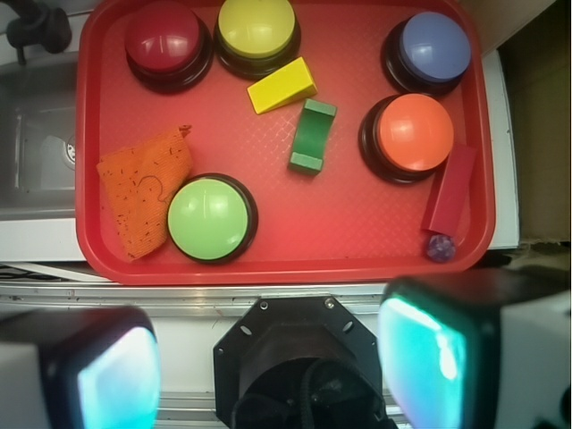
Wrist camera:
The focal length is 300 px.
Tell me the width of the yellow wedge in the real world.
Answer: ~0.032 m
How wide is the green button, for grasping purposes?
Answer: ~0.078 m
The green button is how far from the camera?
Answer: ~0.252 m
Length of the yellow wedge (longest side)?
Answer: ~0.061 m
